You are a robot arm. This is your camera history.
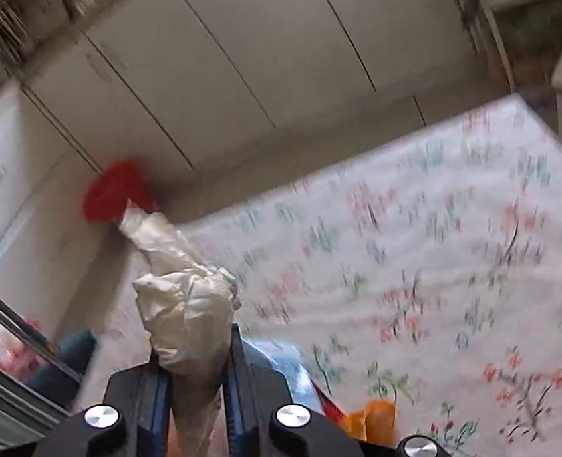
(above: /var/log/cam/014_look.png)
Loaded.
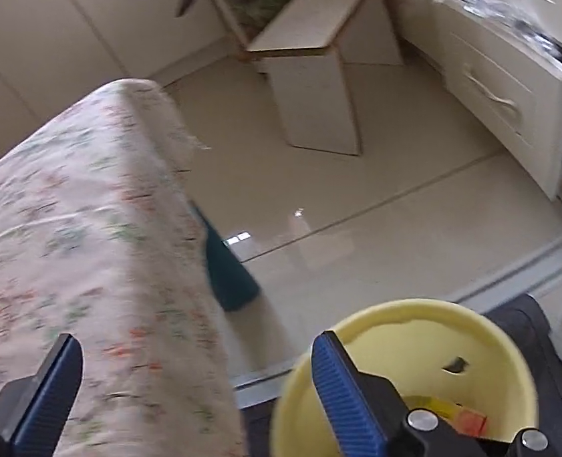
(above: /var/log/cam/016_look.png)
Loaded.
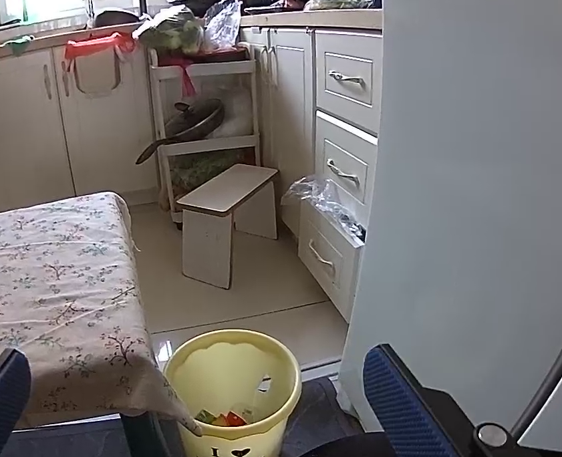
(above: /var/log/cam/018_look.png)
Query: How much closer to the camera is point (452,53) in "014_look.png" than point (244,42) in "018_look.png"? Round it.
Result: 24 cm
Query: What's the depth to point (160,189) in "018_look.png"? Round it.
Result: 162 cm
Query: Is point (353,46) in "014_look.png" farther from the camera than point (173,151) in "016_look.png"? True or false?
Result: True
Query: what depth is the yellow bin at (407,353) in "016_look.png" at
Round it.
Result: 38 cm
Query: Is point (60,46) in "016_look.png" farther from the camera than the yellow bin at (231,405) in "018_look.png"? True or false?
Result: True
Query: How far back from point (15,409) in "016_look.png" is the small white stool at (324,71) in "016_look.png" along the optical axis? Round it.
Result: 62 cm
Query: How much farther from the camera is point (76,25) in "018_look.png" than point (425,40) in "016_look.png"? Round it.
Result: 84 cm
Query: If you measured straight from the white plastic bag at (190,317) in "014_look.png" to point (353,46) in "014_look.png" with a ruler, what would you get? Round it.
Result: 121 cm
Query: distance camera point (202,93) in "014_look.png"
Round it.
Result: 130 cm
